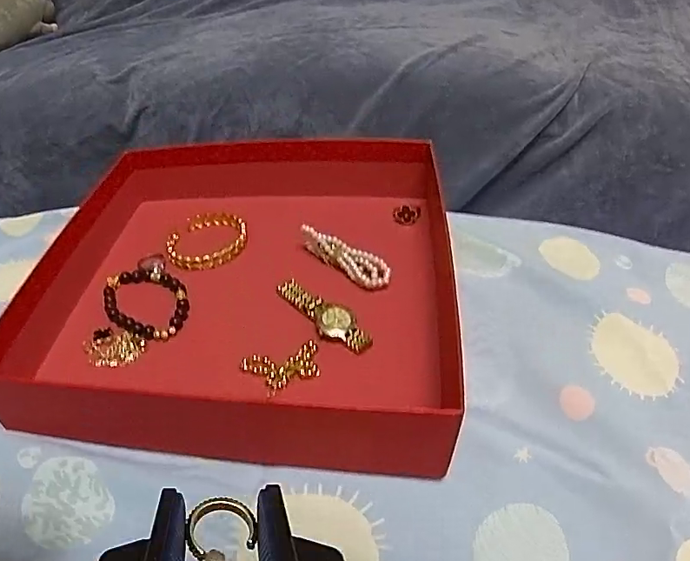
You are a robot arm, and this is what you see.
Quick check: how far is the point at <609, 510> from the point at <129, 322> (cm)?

roughly 28.6 cm

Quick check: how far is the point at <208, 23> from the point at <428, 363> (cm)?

roughly 89.2 cm

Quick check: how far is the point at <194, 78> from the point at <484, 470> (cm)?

roughly 72.9 cm

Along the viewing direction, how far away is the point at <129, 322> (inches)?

Estimated at 12.0 in.

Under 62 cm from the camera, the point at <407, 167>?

yes

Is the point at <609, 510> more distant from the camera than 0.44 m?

no

